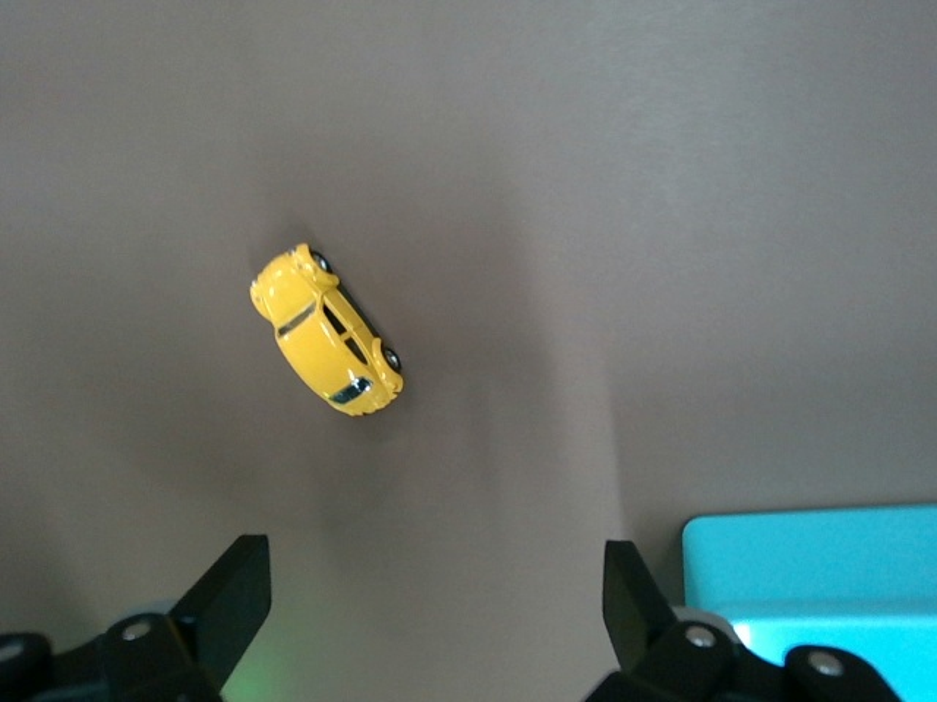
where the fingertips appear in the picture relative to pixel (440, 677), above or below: Above.
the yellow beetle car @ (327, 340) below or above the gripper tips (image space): Above.
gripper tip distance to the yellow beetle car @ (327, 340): 18 cm.
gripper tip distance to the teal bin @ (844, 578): 22 cm.
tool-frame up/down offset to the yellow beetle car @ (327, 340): 6 cm up.
